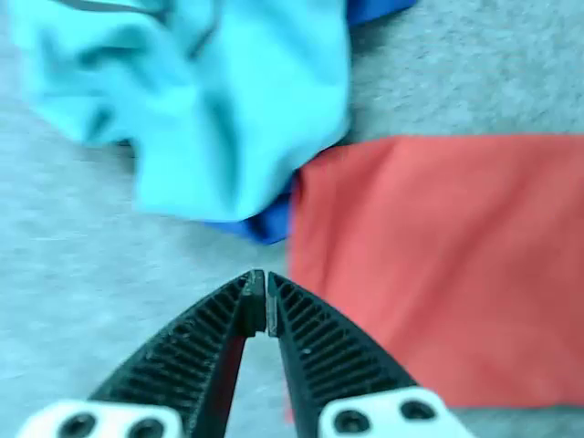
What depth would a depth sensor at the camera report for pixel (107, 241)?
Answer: ~23.2 cm
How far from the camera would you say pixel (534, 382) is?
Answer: ~20.4 cm
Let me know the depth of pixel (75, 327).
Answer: ~23.1 cm
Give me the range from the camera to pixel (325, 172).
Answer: ~21.1 cm
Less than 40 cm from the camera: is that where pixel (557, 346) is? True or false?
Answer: true
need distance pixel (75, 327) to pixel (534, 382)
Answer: ~24.1 cm
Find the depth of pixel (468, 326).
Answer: ~20.9 cm
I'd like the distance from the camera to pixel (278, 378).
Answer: ~22.3 cm
